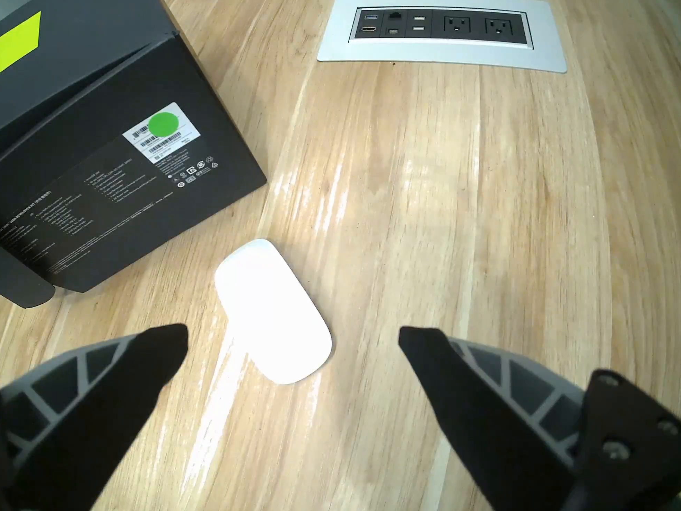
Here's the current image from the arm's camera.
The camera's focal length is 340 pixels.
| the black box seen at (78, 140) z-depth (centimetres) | 18.1 |
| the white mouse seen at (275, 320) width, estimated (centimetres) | 6.6 |
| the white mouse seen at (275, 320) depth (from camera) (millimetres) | 247 |
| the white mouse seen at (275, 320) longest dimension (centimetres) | 11.2 |
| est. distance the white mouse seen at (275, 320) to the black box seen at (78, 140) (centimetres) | 17.3 |
